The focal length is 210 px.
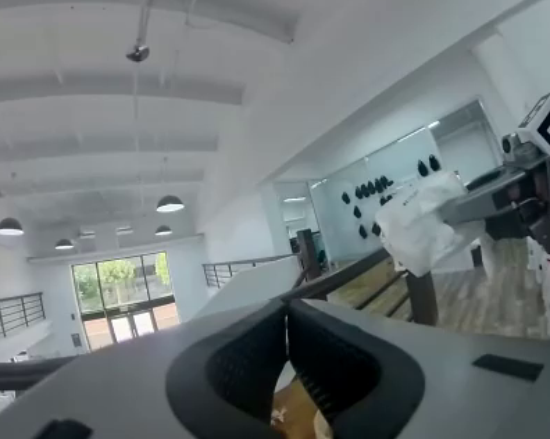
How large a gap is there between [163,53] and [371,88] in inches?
96.96

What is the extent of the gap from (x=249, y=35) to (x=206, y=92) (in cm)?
130.3

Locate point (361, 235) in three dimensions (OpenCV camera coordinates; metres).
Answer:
(1.695, 0.332, 3.928)

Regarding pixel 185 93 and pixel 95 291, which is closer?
pixel 185 93

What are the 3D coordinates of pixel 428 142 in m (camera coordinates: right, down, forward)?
(2.339, -1.135, 2.611)

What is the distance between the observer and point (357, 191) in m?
3.83

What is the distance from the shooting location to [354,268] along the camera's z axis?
40.09 inches

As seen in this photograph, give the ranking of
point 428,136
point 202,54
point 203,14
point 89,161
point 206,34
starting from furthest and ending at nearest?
point 89,161 > point 428,136 > point 202,54 > point 206,34 > point 203,14

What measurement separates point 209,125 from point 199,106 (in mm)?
668

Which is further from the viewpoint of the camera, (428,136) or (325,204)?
(325,204)

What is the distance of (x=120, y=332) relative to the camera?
569.2 cm

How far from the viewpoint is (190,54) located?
212.2 cm

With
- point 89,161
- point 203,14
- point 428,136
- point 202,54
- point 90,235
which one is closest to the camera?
point 203,14

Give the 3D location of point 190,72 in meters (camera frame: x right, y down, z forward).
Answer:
(-1.207, -2.039, 2.433)

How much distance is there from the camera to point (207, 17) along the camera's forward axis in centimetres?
148.7

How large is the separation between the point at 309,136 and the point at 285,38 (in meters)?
1.30

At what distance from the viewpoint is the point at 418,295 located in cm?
132.8

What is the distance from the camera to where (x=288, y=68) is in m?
2.18

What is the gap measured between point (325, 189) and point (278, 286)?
2.79 meters

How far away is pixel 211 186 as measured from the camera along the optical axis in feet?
16.33

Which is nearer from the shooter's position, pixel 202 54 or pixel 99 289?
pixel 202 54

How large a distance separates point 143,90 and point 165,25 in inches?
42.17

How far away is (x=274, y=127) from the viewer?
2590mm
